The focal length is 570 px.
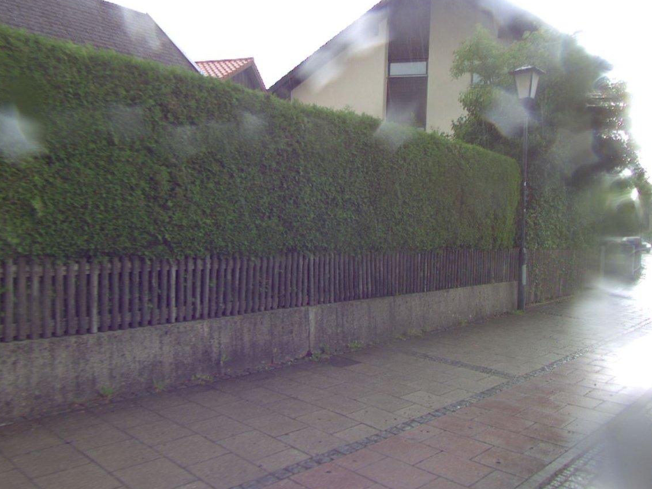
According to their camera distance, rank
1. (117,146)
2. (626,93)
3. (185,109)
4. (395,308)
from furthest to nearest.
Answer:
(626,93) > (395,308) > (185,109) > (117,146)

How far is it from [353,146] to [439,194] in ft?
6.42

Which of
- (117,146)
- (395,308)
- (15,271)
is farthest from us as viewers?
(395,308)

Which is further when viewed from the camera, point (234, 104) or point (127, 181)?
point (234, 104)

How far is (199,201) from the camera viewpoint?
4897 mm

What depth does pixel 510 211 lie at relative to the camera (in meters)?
9.81

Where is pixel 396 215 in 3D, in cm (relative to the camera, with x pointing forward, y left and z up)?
(734, -88, 35)

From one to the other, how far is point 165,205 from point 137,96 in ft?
2.86

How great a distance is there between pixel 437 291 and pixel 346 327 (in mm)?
2177

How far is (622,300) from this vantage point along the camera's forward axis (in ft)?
43.4

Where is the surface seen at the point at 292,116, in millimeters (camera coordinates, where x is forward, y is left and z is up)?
(5911, 352, 1277)

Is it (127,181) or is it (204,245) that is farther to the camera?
(204,245)

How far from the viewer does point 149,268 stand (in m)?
4.64

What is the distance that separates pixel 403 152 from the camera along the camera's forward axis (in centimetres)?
739

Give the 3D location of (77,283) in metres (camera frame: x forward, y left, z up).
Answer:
(4.20, 1.89, -0.28)

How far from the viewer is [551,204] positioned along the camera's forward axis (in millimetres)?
11748

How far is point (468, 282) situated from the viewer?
906 cm

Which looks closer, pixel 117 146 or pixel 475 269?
pixel 117 146

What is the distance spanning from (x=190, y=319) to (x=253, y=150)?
164 cm

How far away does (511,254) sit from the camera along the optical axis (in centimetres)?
1035

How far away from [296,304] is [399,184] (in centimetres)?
226

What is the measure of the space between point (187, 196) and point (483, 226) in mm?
5625

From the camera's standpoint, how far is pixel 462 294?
8.77 meters
